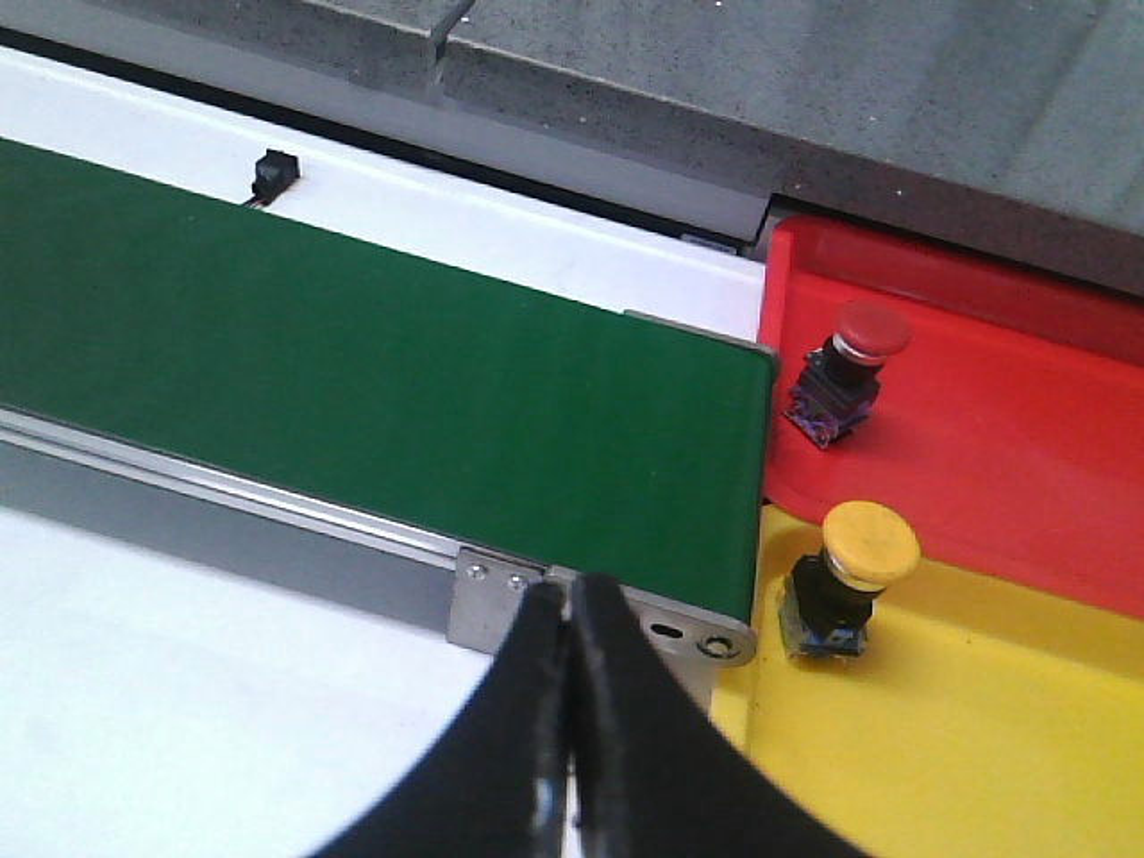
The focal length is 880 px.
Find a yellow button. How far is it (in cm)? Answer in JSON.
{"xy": [871, 544], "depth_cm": 34.2}
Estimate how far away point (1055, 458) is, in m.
0.50
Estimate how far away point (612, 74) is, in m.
0.53
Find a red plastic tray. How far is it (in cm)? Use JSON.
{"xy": [1003, 437], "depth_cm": 50.5}
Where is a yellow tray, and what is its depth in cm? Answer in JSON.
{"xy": [984, 731], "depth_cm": 37.8}
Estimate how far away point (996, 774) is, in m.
0.37
